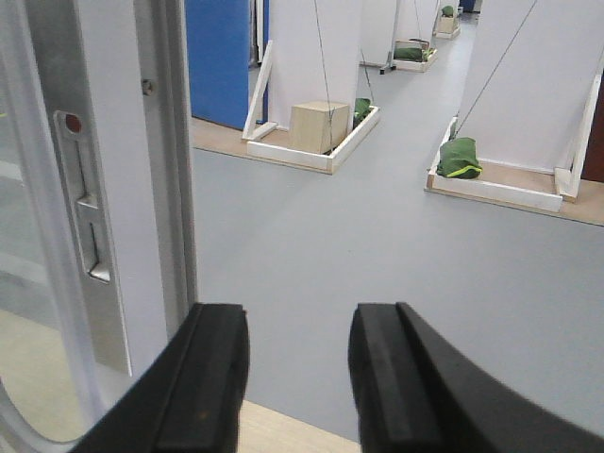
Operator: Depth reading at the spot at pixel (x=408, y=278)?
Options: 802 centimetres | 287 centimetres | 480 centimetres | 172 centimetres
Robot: 172 centimetres
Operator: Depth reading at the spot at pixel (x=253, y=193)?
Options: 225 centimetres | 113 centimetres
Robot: 225 centimetres
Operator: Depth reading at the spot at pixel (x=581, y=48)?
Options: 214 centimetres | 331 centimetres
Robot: 214 centimetres
